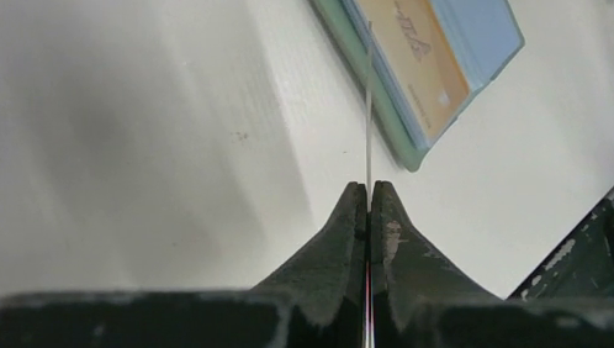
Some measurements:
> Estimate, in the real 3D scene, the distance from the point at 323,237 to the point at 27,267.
Just about 10.5 cm.
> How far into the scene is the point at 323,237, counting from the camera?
Roughly 10.4 cm from the viewpoint.
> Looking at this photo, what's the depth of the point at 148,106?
I'd say 19.0 cm.
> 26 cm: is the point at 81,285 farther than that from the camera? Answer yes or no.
No.
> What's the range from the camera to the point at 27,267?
The point at 27,267 sits about 16.7 cm away.
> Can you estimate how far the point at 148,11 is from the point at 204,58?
Estimated: 2.5 cm.
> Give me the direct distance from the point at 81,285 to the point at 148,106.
About 6.0 cm apart.
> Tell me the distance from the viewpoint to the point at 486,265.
Approximately 30.3 cm.
